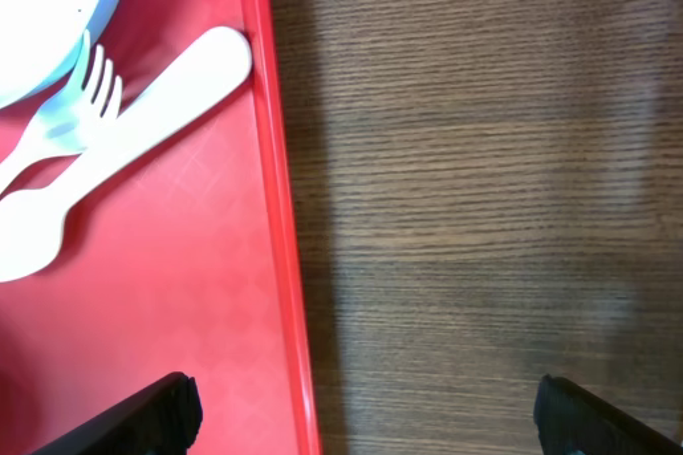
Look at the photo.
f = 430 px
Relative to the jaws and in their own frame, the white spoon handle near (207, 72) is 59 mm left, 61 mm up and 94 mm forward.
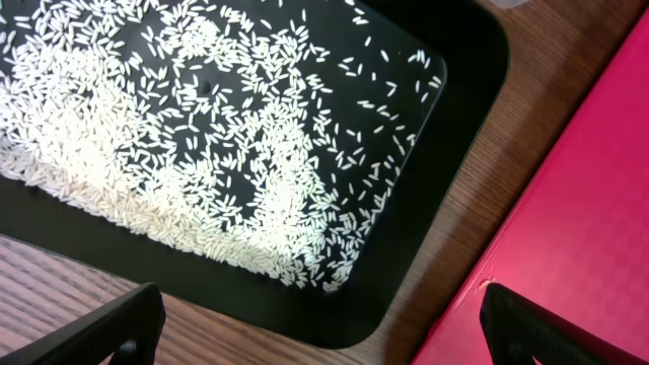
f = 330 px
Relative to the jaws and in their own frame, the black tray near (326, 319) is 1 mm right, 80 mm down and 63 mm forward.
